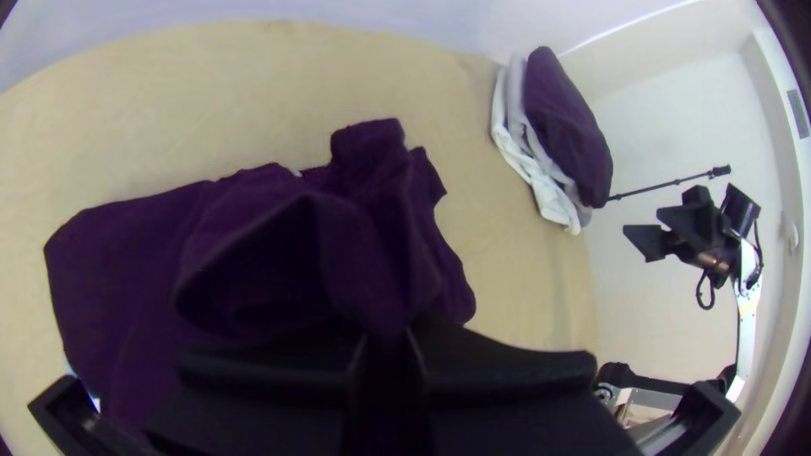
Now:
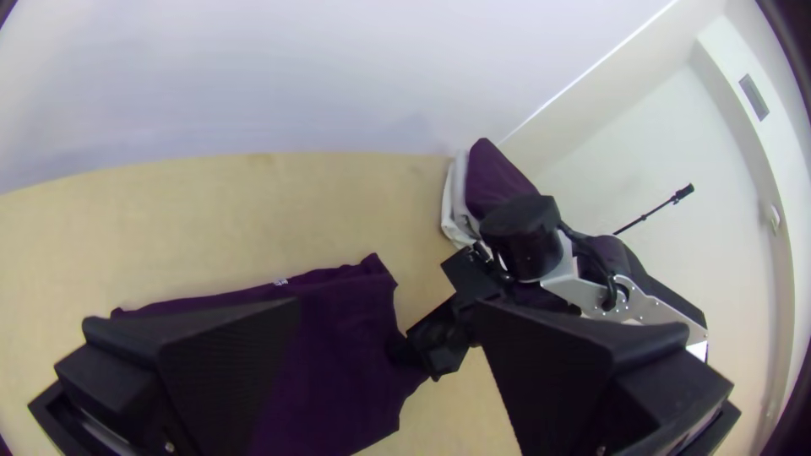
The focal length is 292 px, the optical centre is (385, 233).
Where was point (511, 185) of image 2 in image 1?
[572, 103]
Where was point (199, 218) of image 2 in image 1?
[189, 94]
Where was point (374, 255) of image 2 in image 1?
[417, 151]
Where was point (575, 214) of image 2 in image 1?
hidden
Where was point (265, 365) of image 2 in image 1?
on the gripper
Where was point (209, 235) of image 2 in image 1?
[199, 114]
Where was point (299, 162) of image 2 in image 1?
[327, 34]
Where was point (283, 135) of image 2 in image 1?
[307, 14]
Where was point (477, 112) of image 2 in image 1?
[530, 25]
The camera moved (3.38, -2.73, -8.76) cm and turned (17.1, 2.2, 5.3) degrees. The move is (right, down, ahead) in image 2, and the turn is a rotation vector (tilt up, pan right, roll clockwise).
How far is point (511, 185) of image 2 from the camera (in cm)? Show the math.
Same point in image 1: (572, 103)
Lens distortion: too large to triangulate
Depth ≈ 51.9 cm
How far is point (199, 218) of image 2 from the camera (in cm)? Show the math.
Same point in image 1: (189, 94)
Lens distortion: too large to triangulate
Depth ≈ 30.0 cm
